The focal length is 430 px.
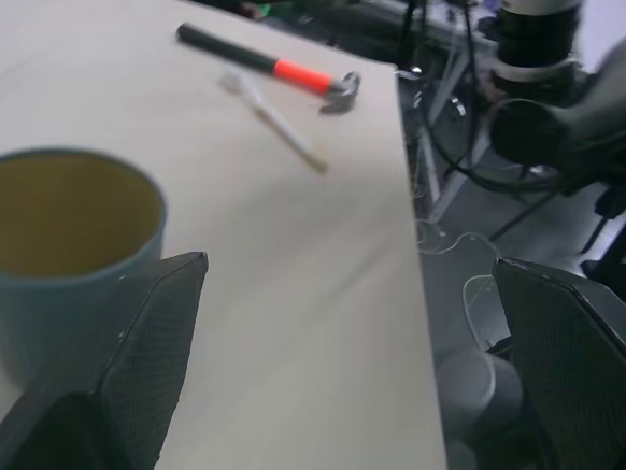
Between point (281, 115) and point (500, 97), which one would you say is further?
point (281, 115)

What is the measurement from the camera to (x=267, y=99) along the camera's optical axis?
52.7 cm

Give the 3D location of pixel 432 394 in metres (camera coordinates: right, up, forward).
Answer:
(0.082, -0.109, 0.287)

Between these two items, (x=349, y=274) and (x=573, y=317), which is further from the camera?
(x=349, y=274)

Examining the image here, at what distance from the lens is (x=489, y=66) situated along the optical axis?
1.139 feet

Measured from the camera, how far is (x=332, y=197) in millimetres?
419

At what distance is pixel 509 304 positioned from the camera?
0.314 feet

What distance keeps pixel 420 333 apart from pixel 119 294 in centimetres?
28.5

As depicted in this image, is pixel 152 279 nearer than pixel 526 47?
Yes

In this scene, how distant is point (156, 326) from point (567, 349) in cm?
7.0

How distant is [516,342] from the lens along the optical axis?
3.58 inches

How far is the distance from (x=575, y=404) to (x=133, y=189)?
0.190 metres

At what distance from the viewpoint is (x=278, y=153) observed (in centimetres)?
45.0

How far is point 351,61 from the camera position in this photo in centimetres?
70.1

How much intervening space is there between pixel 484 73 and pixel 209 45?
374 mm

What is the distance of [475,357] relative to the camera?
0.426 meters

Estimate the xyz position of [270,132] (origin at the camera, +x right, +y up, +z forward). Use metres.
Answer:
(-0.047, 0.112, 0.474)
